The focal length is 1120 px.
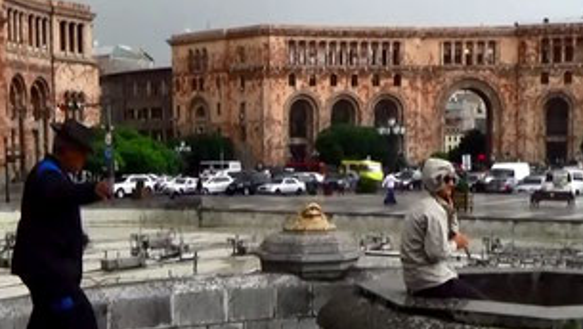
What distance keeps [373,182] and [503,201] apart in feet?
30.4

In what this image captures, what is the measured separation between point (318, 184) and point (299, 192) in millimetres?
2636

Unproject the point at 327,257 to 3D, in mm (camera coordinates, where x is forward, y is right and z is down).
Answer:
(9622, 311, 797)

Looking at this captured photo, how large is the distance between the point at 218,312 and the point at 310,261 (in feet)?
3.11

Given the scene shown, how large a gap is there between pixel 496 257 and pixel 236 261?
611 centimetres

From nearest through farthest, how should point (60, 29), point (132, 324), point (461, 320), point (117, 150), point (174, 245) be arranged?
point (461, 320)
point (132, 324)
point (174, 245)
point (117, 150)
point (60, 29)

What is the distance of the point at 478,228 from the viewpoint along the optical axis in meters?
27.2

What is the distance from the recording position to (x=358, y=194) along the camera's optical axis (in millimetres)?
55008

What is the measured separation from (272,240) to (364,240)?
14.0 meters

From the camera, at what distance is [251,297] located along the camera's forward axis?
937cm

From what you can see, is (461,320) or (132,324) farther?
(132,324)

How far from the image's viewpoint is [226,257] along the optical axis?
2272cm

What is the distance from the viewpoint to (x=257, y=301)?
9390 millimetres

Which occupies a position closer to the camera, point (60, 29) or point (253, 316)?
point (253, 316)

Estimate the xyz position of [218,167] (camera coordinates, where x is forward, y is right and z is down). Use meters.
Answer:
(78.06, -5.05, 0.22)

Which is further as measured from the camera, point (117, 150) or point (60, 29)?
point (60, 29)

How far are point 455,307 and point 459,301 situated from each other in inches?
5.4

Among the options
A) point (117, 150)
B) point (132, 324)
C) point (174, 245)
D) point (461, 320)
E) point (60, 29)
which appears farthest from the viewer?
point (60, 29)

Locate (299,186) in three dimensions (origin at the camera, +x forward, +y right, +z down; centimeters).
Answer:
(5548, 37, 110)

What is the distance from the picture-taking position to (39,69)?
7416 centimetres

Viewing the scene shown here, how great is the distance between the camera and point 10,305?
27.0 ft

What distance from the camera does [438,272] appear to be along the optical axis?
5.74 meters

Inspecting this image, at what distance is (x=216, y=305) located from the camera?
30.2ft
